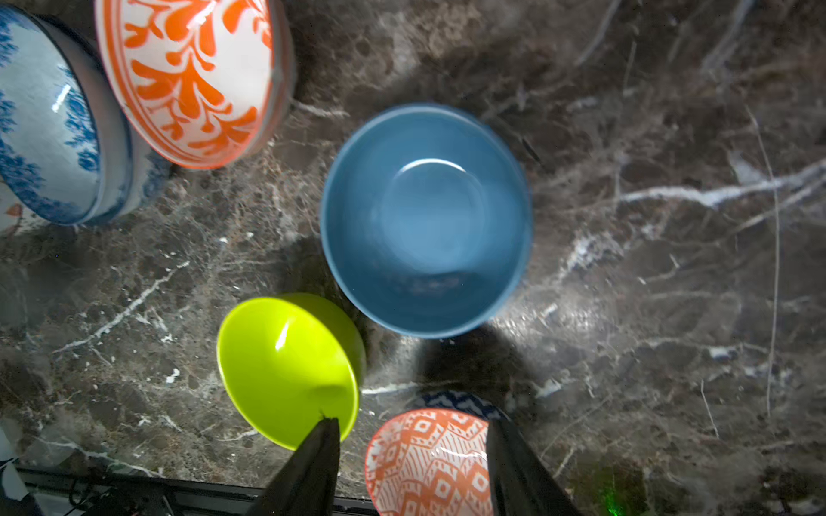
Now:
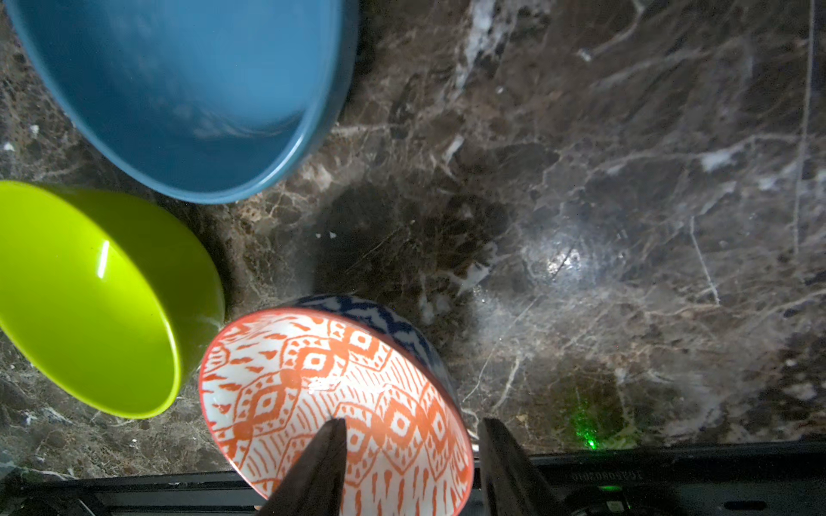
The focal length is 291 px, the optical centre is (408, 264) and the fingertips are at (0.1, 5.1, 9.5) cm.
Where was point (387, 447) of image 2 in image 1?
[469, 498]
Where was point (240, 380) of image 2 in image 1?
[385, 438]
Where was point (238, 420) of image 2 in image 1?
[378, 465]
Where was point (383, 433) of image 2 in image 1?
[466, 487]
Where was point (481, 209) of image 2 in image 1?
[562, 348]
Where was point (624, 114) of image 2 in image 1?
[663, 315]
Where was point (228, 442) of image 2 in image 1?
[372, 480]
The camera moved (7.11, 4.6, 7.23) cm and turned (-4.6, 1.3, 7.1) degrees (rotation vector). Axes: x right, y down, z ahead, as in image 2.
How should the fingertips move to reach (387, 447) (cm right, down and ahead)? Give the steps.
In image 1: (469, 498)
Lens distortion: small
Corrected for the turn = (469, 498) rotated by (4.6, -1.3, -7.1) degrees = (484, 453)
Disparity in x = 484 - 387 = 97 px
Pixels from centre = 484 - 408 = 76 px
Depth = (focal length · move right - pixels from centre · move ahead) / disparity = (291 · 7.11 - 76 · 7.23) / 97 = (2069.01 - 549.48) / 97 = 1519.53 / 97 = 15.7 cm
Right of the camera ≈ -1.1 cm
Down from the camera ≈ 9.2 cm
From the fingertips = (right, down, depth) - fingertips = (-1.1, 9.2, 15.7) - (0.1, 5.1, 9.5) = (-1.2, 4.1, 6.2) cm
Between the fingers? no
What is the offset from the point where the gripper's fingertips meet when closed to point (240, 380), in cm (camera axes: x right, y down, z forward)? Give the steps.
In image 1: (385, 438)
Lens distortion: small
Corrected for the turn = (385, 438) rotated by (4.6, -1.3, -7.1) degrees = (399, 410)
Disparity in x = 399 - 240 = 159 px
Pixels from centre = 399 - 408 = -9 px
Depth = (focal length · move right - pixels from centre · move ahead) / disparity = (291 · 7.11 - (-9) · 7.23) / 159 = (2069.01 - (-65.07)) / 159 = 2134.08 / 159 = 13.4 cm
Right of the camera ≈ -7.7 cm
Down from the camera ≈ 5.0 cm
From the fingertips = (right, down, depth) - fingertips = (-7.7, 5.0, 13.4) - (0.1, 5.1, 9.5) = (-7.8, -0.1, 3.9) cm
Between the fingers? no
